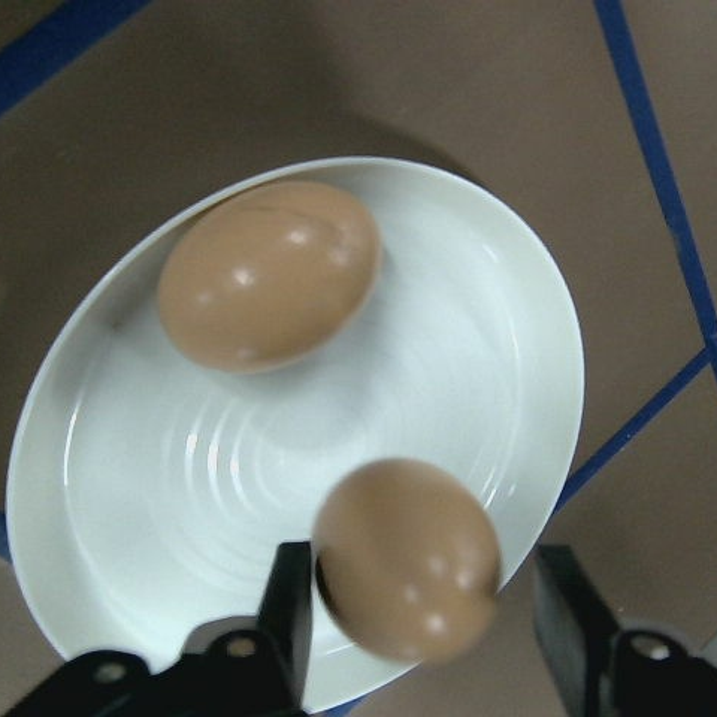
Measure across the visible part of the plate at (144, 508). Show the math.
Real size ~ 17.9 cm
Opposite edges: (9, 472), (579, 327)
Apparent size = sqrt((579 - 9)**2 + (472 - 327)**2) = 588 px
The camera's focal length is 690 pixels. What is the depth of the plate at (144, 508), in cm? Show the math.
Distance from the camera = focal length * real size / apparent size = 690 * 17.9 / 588 = 21.0 cm
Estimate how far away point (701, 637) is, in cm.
40.5
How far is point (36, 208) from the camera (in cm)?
16.7
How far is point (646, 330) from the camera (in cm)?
28.0
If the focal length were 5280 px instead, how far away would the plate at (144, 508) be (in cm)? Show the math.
Distance from the camera = focal length * real size / apparent size = 5280 * 17.9 / 588 = 160.7 cm
